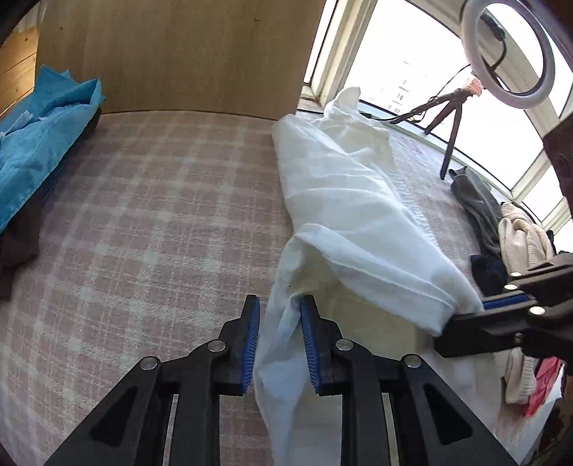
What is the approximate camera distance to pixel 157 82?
0.895 feet

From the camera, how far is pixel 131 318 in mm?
99

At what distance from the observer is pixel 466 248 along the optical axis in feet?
0.845

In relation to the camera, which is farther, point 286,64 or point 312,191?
point 286,64

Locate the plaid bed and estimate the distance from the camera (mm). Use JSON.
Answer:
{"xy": [153, 213], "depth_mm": 143}

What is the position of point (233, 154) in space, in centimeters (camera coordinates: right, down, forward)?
(-5.1, -7.6, 20.7)

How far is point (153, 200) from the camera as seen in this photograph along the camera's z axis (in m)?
0.149

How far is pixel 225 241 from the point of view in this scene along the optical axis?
0.148 metres

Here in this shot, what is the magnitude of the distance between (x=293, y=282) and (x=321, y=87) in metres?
0.457

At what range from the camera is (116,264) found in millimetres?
113

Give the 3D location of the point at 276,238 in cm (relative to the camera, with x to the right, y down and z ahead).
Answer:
(-0.7, 0.4, 16.3)

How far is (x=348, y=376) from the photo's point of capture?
0.195 ft

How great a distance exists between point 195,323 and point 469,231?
16.02 inches

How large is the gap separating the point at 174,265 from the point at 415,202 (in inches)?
11.43

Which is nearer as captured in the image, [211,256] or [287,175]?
[211,256]

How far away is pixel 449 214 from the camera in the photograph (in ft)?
0.969

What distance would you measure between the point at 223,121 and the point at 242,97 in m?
0.108

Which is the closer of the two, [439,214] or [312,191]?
[312,191]
